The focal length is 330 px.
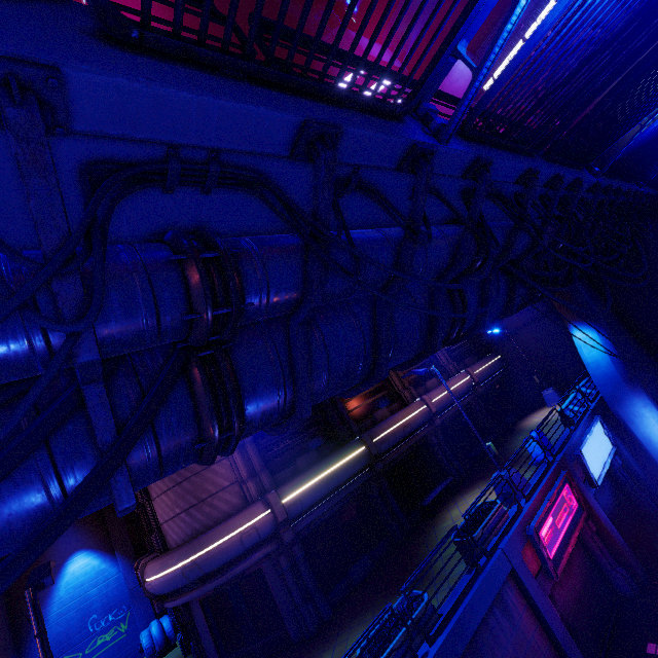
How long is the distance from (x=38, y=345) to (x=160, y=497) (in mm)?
13591

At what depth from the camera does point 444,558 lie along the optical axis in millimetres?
11383

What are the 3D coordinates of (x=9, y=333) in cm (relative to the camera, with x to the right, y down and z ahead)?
(-193, 3, 199)

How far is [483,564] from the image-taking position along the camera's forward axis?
930 centimetres

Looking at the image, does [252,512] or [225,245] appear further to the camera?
[252,512]

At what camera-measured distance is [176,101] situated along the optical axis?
6.78 ft

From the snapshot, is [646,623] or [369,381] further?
[646,623]

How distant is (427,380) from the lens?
21.0 meters

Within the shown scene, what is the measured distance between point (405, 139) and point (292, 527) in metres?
13.1

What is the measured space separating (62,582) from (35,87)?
26.3m

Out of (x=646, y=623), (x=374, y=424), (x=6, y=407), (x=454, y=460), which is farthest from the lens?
(x=454, y=460)

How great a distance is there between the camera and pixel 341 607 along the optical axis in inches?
474

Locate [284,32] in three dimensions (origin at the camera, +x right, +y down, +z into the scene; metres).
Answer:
(-0.51, -3.37, 3.74)

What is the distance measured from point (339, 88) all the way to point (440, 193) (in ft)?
7.79

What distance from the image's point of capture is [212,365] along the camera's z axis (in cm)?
341

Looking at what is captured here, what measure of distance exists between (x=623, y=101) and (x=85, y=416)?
954cm

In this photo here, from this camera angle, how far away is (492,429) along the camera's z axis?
2092cm

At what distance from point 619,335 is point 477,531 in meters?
15.6

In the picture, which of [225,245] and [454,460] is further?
[454,460]

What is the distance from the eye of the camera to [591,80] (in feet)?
16.3

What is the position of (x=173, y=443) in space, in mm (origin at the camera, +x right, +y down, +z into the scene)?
(-1497, 1102, 3162)

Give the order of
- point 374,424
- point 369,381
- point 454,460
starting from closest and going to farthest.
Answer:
point 369,381 < point 374,424 < point 454,460

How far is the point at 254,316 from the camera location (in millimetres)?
3223
